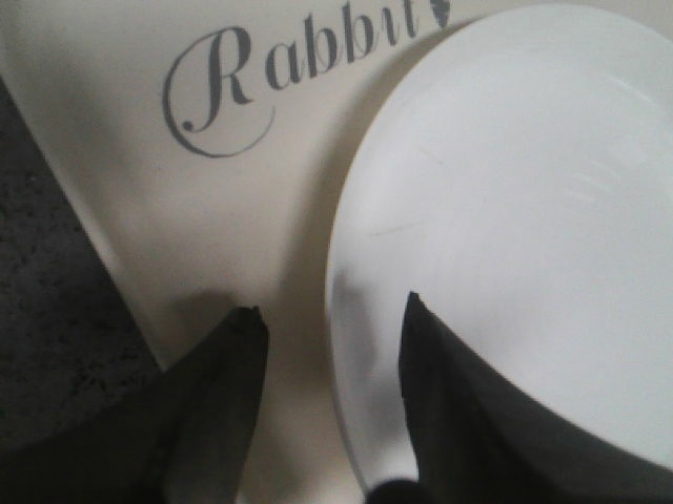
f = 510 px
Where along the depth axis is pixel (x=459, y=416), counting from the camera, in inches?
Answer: 3.5 inches
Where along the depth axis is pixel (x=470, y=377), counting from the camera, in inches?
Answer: 3.6 inches
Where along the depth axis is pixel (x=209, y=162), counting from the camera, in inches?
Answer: 5.4 inches
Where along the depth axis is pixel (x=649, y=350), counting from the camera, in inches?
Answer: 7.1 inches
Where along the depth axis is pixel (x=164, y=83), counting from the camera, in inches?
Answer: 5.3 inches
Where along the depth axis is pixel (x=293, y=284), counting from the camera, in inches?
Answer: 5.4 inches
